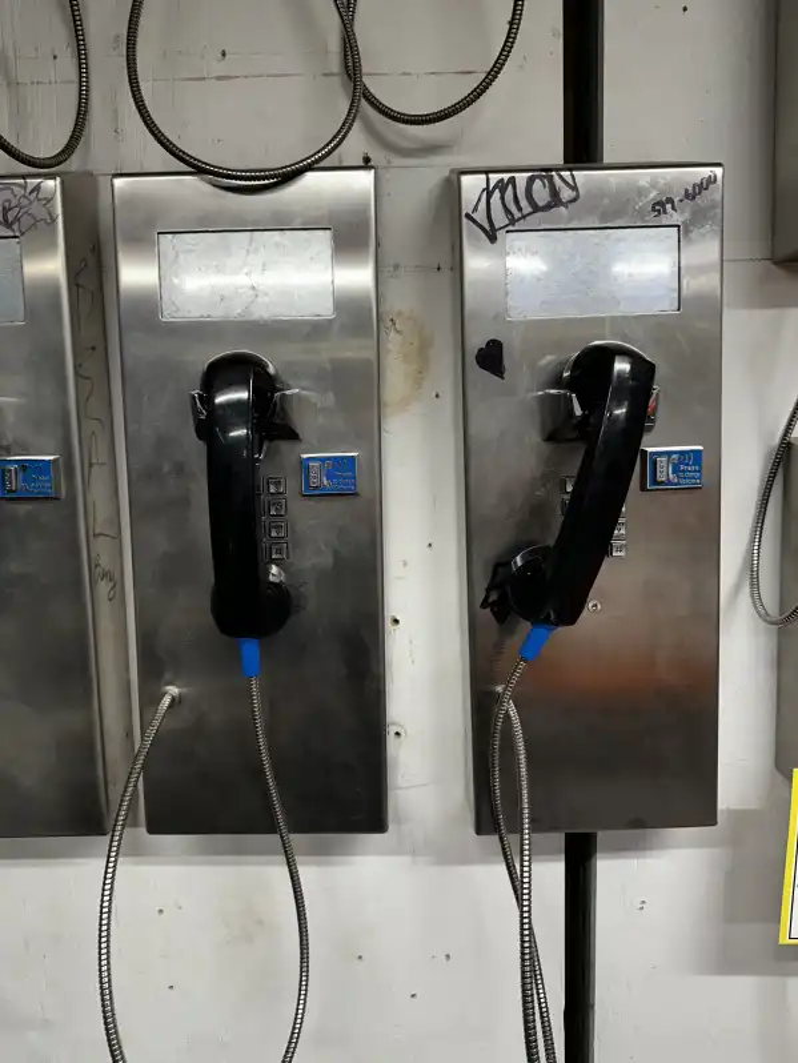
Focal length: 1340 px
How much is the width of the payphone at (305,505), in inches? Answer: 7.7 inches
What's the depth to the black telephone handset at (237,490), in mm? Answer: 1001 millimetres
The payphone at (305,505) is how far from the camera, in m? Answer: 1.085 metres
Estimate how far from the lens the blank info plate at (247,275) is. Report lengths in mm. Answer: 1057 millimetres
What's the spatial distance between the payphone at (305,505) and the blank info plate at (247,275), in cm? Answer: 18.8 centimetres
